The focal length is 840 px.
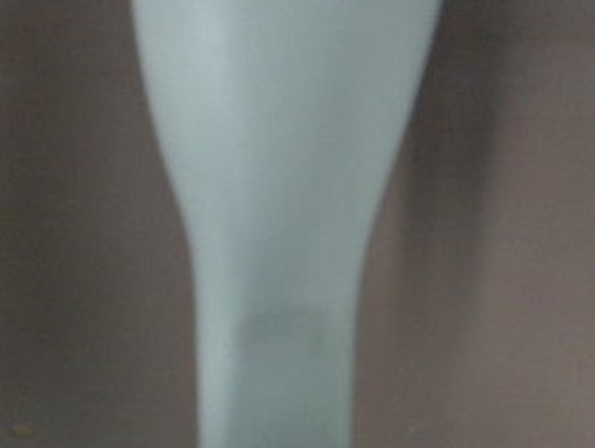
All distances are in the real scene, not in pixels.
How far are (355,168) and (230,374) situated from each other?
3.7cm

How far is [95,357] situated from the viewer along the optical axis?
30.3 cm

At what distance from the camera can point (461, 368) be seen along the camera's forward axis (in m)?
0.323

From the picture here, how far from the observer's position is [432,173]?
0.283 m

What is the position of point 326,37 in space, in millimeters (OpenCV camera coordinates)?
(4, -26, 120)

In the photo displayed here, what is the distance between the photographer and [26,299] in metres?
0.288

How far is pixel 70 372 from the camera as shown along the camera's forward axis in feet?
0.999

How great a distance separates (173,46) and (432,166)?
6.81 inches

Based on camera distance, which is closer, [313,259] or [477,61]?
[313,259]

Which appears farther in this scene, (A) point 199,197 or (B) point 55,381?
(B) point 55,381

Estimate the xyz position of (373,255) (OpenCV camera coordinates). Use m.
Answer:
(0.026, 0.011, 0.295)

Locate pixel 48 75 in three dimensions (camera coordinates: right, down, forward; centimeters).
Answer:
(-7.6, -4.5, 25.2)

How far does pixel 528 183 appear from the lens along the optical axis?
288mm

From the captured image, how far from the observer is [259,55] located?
11.8 cm

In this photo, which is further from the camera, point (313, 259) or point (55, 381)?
point (55, 381)

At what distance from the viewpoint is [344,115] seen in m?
0.125

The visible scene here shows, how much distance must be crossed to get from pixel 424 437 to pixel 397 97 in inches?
9.34

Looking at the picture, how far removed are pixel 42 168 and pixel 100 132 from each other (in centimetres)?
2.3

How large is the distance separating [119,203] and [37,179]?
28 mm

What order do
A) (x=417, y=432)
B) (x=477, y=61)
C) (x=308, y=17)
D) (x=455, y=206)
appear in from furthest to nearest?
1. (x=417, y=432)
2. (x=455, y=206)
3. (x=477, y=61)
4. (x=308, y=17)

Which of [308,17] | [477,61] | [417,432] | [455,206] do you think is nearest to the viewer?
[308,17]

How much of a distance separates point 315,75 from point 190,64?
18 mm

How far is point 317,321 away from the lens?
0.131m
